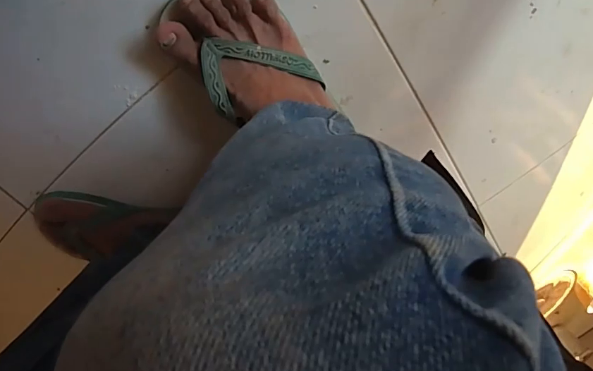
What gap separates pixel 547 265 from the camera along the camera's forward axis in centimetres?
92.9

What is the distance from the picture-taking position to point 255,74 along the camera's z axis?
403mm

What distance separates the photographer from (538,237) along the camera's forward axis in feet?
2.733

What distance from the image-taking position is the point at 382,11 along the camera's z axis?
0.439m

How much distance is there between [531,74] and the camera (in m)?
0.537

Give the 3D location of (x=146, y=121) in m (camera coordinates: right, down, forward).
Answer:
(-0.172, -0.067, 0.469)

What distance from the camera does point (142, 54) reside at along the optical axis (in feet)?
1.381

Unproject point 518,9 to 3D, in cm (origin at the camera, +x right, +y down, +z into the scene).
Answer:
(27.3, -22.0, 46.1)

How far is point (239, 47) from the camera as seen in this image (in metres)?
0.387

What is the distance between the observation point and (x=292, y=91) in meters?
0.422

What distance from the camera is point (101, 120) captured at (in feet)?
1.504
